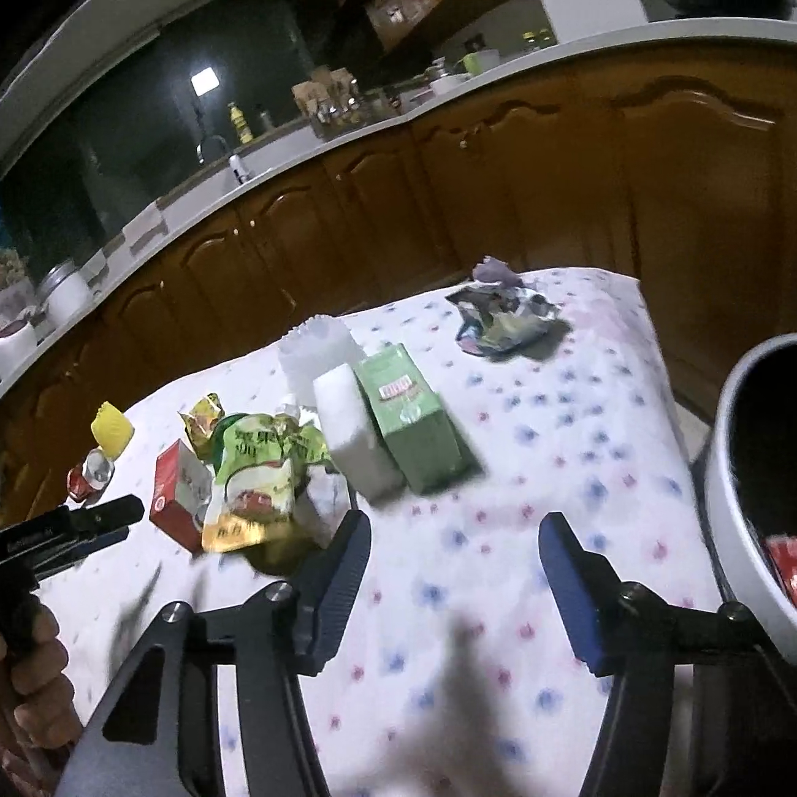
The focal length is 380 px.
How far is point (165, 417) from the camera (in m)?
0.43
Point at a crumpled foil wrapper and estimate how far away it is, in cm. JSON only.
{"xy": [506, 319], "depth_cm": 24.5}
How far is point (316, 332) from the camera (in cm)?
27.9
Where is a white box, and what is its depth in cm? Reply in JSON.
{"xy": [352, 430], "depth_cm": 18.8}
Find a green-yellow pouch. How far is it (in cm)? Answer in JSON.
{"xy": [254, 485], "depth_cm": 18.9}
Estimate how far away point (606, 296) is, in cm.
29.6
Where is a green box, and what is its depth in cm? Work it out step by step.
Position in the image: (414, 417)
Endpoints: (381, 434), (440, 400)
Apparent size = sqrt((440 - 381)^2 + (434 - 400)^2) = 68 px
True size: about 3.3 cm
Depth = focal length * true size / apparent size = 380 * 3.3 / 68 = 18.4 cm
